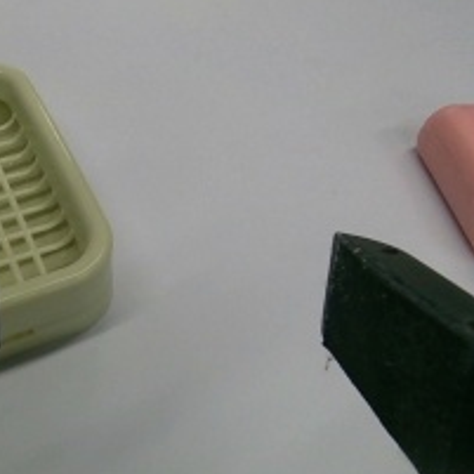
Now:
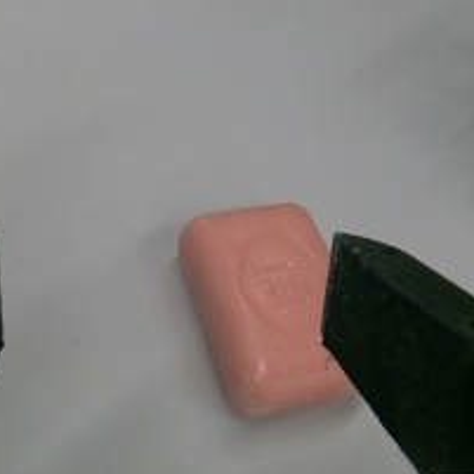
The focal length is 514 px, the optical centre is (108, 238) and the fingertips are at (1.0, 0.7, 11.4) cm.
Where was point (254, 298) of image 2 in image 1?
out of view
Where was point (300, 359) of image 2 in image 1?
out of view
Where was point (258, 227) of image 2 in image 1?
out of view
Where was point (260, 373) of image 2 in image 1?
out of view
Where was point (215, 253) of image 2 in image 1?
[469, 130]
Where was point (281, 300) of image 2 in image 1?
out of view
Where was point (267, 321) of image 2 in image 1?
out of view
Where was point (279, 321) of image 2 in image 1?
out of view
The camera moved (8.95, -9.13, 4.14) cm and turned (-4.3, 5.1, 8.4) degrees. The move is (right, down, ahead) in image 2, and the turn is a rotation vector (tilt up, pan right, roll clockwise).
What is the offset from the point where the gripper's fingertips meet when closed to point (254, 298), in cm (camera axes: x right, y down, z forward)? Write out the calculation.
Match in image 1: out of view, so can't triangulate
Depth ≈ 18.0 cm
Right of the camera = (x - centre x) · depth / focal length = (254 - 108) · 18.0 / 514 = 5.1 cm
Down from the camera = (y - centre y) · depth / focal length = (298 - 238) · 18.0 / 514 = 2.1 cm
Offset = (right, down, depth) - fingertips = (5.1, 2.1, 18.0) - (1.0, 0.7, 11.4) = (4.1, 1.4, 6.6) cm
Between the fingers? no
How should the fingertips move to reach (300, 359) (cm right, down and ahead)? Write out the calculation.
Match in image 1: out of view, so can't triangulate
Depth ≈ 16.9 cm
Right of the camera = (x - centre x) · depth / focal length = (300 - 108) · 16.9 / 514 = 6.3 cm
Down from the camera = (y - centre y) · depth / focal length = (359 - 238) · 16.9 / 514 = 4.0 cm
Offset = (right, down, depth) - fingertips = (6.3, 4.0, 16.9) - (1.0, 0.7, 11.4) = (5.3, 3.3, 5.5) cm
Between the fingers? no
